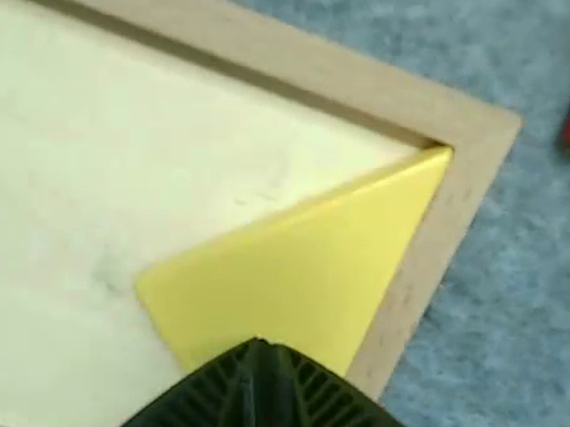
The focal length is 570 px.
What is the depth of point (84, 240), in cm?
12.1
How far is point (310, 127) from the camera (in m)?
0.111
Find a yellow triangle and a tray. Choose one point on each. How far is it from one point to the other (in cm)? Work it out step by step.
Yellow triangle: pixel (293, 263), depth ≈ 11.4 cm
Tray: pixel (267, 52), depth ≈ 10.2 cm
Gap across the image ≈ 3.8 cm
Depth gap = 11.4 - 10.2 = 1.2 cm
Total distance = √(gap across the image² + depth gap²) = √(3.8² + 1.2²) = 4.0 cm
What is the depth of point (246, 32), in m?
0.101
